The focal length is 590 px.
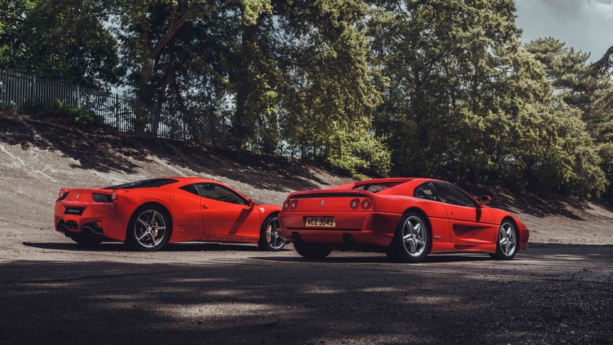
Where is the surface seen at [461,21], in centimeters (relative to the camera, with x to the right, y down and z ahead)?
(881, -854, 3359)

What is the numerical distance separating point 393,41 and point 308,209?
28.2 m

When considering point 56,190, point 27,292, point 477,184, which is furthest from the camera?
point 477,184

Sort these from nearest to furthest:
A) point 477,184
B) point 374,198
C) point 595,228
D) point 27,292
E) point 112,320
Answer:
point 112,320
point 27,292
point 374,198
point 595,228
point 477,184

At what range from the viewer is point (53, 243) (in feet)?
33.1

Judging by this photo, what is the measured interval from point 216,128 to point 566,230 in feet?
53.7

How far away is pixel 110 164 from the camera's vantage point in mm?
20781

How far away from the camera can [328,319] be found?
12.6ft

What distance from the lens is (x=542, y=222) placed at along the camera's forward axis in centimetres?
2914

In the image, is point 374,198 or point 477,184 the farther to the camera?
point 477,184

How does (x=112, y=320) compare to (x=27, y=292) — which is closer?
(x=112, y=320)

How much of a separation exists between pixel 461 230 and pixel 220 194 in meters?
4.15

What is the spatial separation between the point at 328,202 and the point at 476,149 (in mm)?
25326

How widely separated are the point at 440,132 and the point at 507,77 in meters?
4.83

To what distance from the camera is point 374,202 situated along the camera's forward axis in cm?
803

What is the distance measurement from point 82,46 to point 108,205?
20598 millimetres

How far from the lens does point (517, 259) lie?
392 inches

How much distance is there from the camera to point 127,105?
977 inches

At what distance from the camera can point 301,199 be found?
29.1 feet

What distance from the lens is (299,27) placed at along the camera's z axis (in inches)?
1068

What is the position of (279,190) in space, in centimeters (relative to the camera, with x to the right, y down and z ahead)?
(-108, 72, 2350)

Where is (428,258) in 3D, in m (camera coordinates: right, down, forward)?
(1.97, 1.40, 9.62)

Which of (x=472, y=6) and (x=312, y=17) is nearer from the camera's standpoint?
(x=312, y=17)
